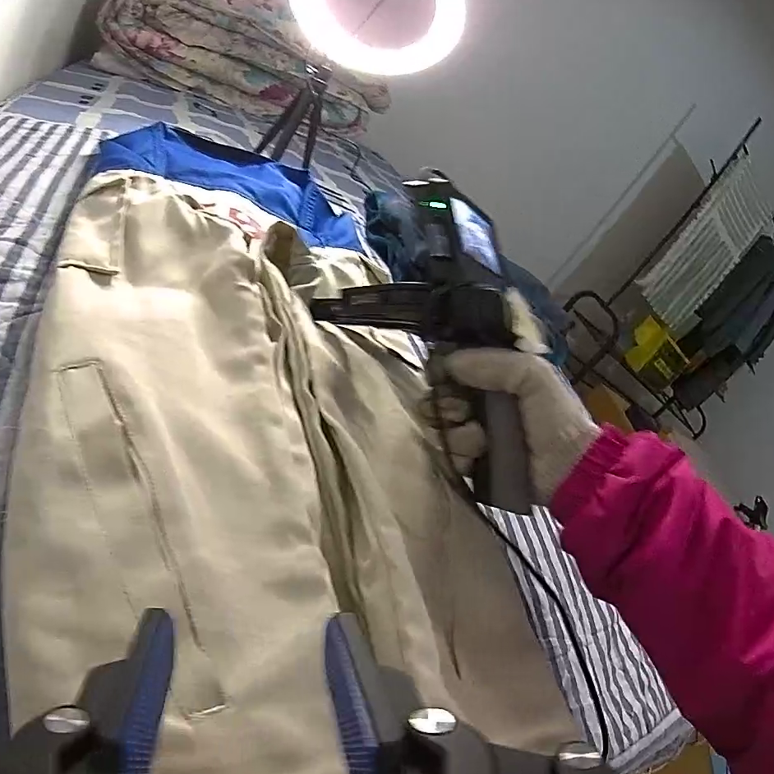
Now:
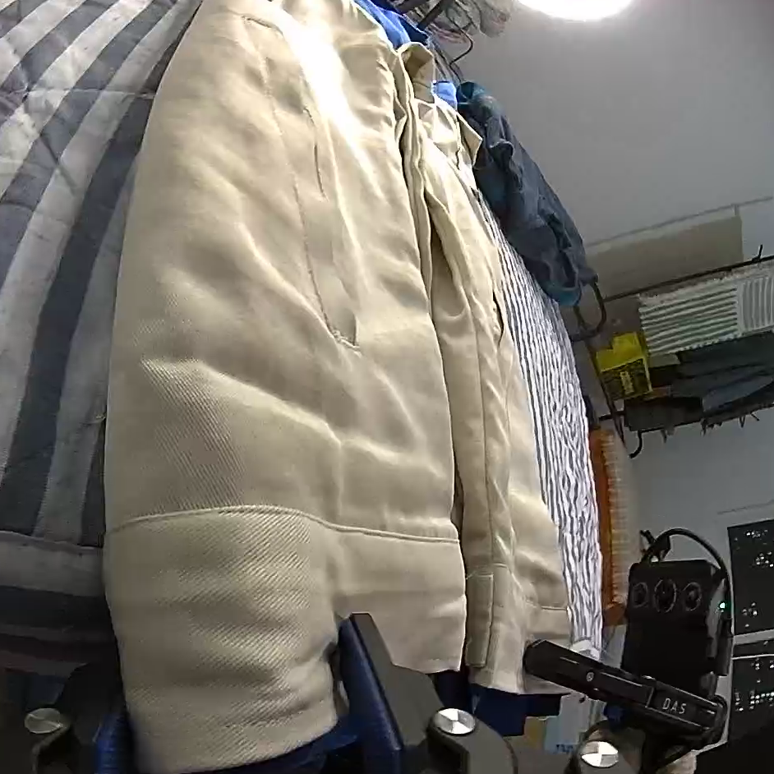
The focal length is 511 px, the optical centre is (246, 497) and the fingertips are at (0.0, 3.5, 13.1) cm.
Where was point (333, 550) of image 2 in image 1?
out of view
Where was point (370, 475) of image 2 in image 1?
out of view
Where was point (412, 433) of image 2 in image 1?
[303, 750]
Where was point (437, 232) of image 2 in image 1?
[341, 457]
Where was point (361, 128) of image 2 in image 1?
[229, 389]
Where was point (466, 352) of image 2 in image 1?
[379, 602]
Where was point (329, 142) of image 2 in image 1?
[178, 463]
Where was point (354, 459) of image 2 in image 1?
out of view
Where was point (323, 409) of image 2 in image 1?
out of view
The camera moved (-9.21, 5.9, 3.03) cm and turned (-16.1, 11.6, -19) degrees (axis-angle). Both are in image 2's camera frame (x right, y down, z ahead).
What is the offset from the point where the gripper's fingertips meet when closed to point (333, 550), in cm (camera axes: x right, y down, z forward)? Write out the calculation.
Match in image 1: out of view, so can't triangulate
Estimated depth ≈ 11.4 cm
Right of the camera = (x - centre x) × depth / focal length = (333 - 246) × 11.4 / 511 = 1.9 cm
Down from the camera = (y - centre y) × depth / focal length = (550 - 497) × 11.4 / 511 = 1.2 cm
From the fingertips = (right, down, depth) - fingertips = (1.9, 1.2, 11.4) - (0.0, 3.5, 13.1) = (1.9, -2.3, -1.7) cm
Between the fingers? no
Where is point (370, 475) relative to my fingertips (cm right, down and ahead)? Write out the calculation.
Match in image 1: out of view, so can't triangulate
Estimated depth ≈ 13.4 cm
Right of the camera = (x - centre x) × depth / focal length = (370 - 246) × 13.4 / 511 = 3.3 cm
Down from the camera = (y - centre y) × depth / focal length = (475 - 497) × 13.4 / 511 = -0.6 cm
From the fingertips = (right, down, depth) - fingertips = (3.3, -0.6, 13.4) - (0.0, 3.5, 13.1) = (3.3, -4.1, 0.3) cm
Between the fingers? no
